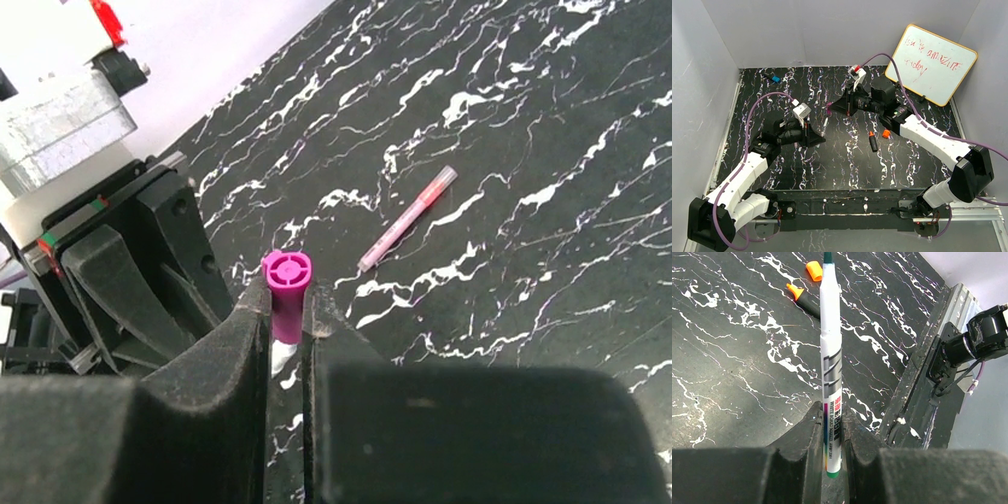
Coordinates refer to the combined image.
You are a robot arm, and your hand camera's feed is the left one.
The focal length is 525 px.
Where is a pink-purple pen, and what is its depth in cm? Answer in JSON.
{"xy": [407, 220], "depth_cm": 46.2}
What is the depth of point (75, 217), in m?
0.20
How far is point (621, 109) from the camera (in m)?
0.42
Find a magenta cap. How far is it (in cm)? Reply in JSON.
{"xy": [287, 282], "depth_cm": 13.2}
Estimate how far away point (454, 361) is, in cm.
39.8
